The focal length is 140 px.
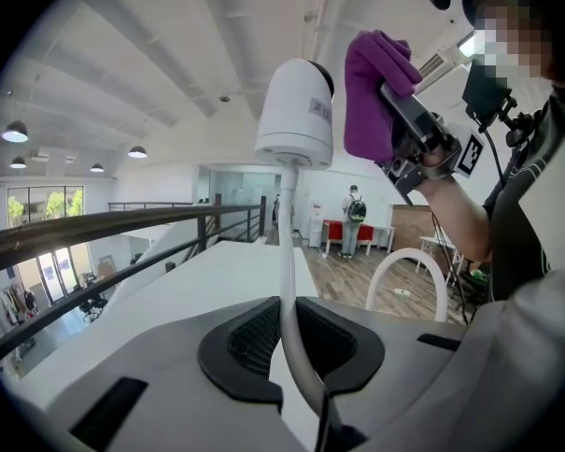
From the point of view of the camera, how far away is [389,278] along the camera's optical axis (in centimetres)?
211.0

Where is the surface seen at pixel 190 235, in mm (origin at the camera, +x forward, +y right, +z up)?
(2886, -2074, -218)

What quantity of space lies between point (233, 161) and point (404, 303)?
501.6 centimetres

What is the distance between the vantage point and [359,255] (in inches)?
131.22

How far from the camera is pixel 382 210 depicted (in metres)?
3.857

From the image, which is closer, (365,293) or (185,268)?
(185,268)

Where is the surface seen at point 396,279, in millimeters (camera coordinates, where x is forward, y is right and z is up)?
(2046, 2072, -982)

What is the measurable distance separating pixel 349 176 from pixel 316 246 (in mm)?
2296

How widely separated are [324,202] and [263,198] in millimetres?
1766

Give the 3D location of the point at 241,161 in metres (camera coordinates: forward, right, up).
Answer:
(3.901, -1.224, 1.929)

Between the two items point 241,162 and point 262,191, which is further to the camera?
point 262,191

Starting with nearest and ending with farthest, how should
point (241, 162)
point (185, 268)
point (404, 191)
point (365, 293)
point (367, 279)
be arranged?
1. point (404, 191)
2. point (185, 268)
3. point (365, 293)
4. point (367, 279)
5. point (241, 162)

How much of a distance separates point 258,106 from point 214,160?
201.1 cm

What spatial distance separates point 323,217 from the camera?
3.963 meters

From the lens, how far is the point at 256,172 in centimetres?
570.1

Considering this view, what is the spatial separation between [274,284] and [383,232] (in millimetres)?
4685

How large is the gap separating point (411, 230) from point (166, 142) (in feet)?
26.384

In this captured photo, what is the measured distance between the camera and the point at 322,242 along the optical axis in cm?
395.2

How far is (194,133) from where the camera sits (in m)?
3.695

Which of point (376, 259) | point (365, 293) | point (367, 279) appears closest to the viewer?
point (365, 293)

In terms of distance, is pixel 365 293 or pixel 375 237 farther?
pixel 375 237

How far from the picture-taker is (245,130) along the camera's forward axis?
372.2 centimetres

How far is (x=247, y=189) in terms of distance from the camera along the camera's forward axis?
5857mm
